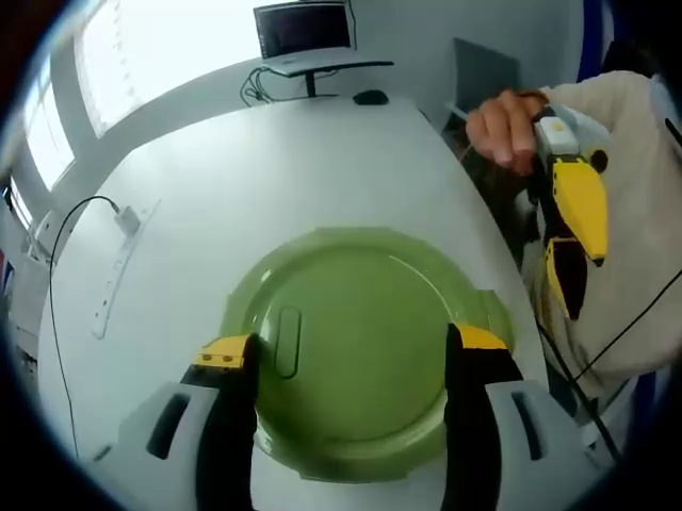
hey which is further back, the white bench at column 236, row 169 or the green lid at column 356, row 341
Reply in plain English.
Out of the white bench at column 236, row 169 and the green lid at column 356, row 341, the one further from the camera is the white bench.
